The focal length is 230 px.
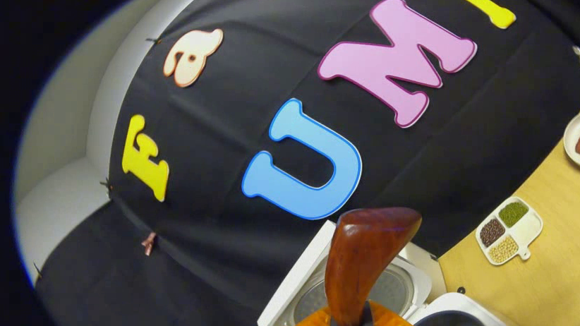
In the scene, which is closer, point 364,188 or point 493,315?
point 493,315

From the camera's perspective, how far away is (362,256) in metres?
0.081

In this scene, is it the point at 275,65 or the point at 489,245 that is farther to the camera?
the point at 275,65

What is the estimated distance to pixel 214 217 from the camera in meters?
0.812

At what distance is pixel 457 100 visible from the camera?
459 mm

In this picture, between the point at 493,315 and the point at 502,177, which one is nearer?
the point at 493,315

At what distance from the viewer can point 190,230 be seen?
0.858 m

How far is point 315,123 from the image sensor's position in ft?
2.032

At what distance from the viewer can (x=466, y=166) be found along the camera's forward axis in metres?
0.493

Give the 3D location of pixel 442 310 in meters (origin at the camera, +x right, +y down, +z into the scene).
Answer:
(0.228, 0.262, 0.222)

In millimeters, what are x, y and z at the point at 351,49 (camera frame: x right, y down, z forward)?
(136, -358, 530)

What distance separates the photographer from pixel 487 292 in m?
0.260

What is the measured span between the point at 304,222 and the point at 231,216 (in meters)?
0.272

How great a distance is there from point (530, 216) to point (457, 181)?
26.3 centimetres

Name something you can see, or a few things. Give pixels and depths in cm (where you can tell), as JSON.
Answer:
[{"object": "wooden table", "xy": [574, 246]}, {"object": "lid", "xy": [297, 270]}, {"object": "spoon", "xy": [365, 260], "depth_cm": 8.1}]

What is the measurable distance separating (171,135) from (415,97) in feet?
2.732

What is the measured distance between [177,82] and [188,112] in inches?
6.34

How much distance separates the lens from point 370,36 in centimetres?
50.2
